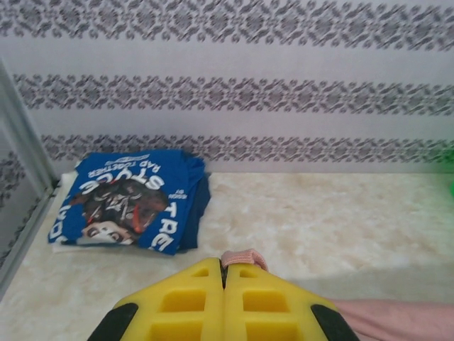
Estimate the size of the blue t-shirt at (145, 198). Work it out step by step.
Actual size ≈ 23.1 cm
Endpoints: (70, 192), (192, 203)
Size in the image = √((192 - 70)² + (203 - 192)²) = 122 px
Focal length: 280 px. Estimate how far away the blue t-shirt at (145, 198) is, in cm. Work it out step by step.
Distance = focal length · actual size / size in the image = 280 · 23.1 / 122 = 53.0 cm
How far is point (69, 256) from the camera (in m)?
0.499
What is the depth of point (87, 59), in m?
0.491
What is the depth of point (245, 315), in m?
0.060
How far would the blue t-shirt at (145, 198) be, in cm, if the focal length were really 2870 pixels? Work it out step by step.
Distance = focal length · actual size / size in the image = 2870 · 23.1 / 122 = 543.4 cm
